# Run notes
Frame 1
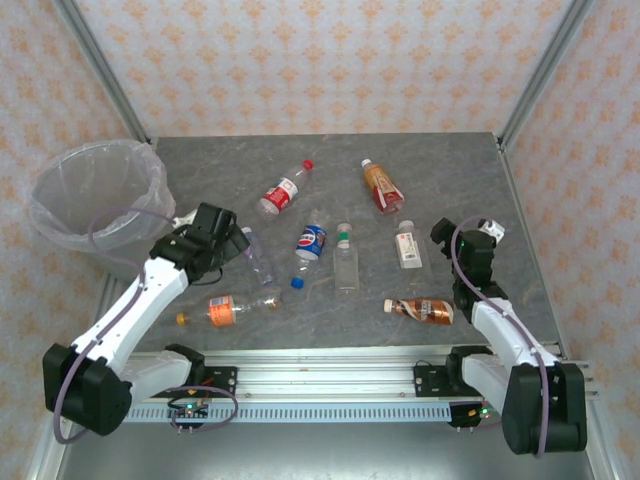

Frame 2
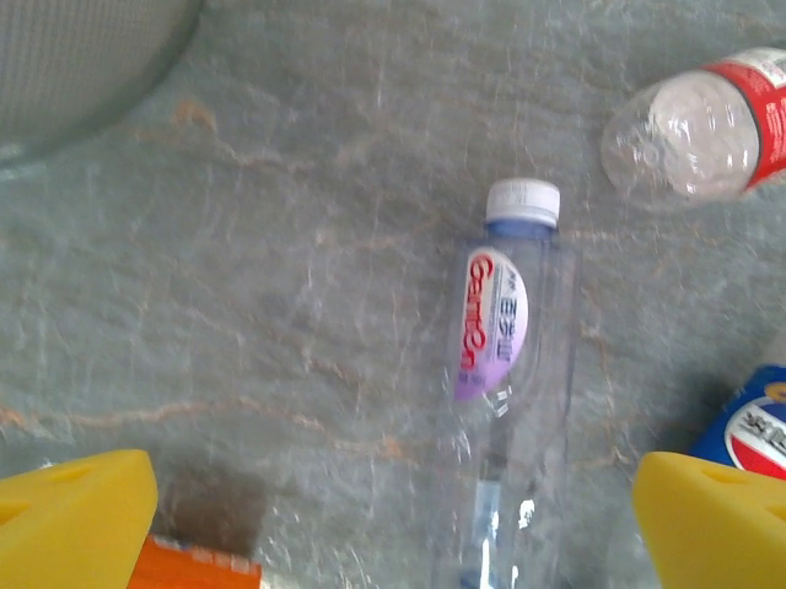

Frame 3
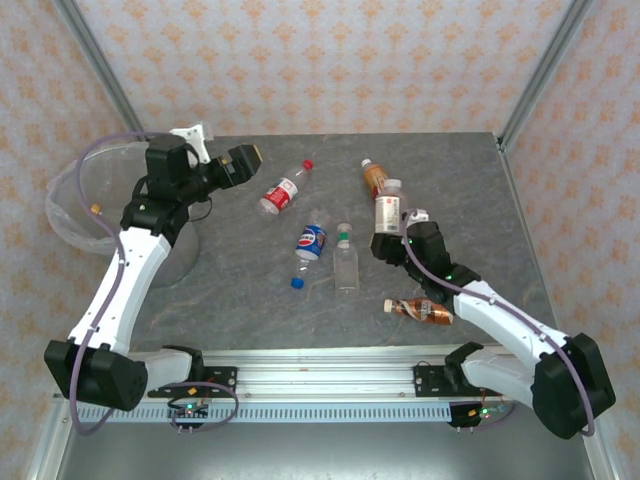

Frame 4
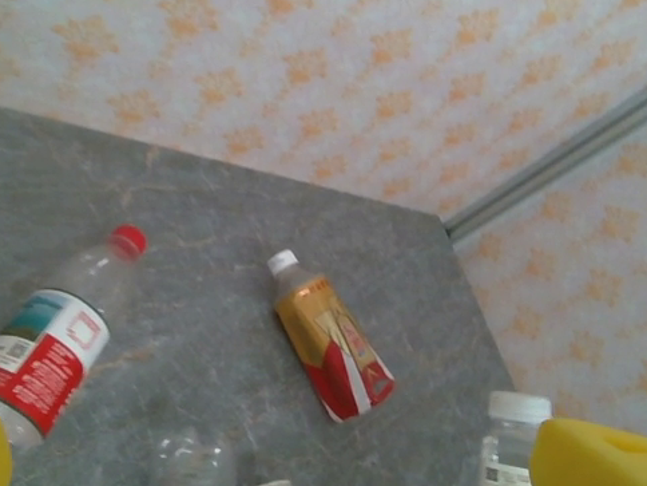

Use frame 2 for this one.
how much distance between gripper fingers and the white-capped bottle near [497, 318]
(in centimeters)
The white-capped bottle near [497, 318] lies roughly 11.0 cm from the fingertips.
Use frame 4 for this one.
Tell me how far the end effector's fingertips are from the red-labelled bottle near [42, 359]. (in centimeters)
Distance from the claw tips to the red-labelled bottle near [42, 359] is estimated at 29.4 cm.
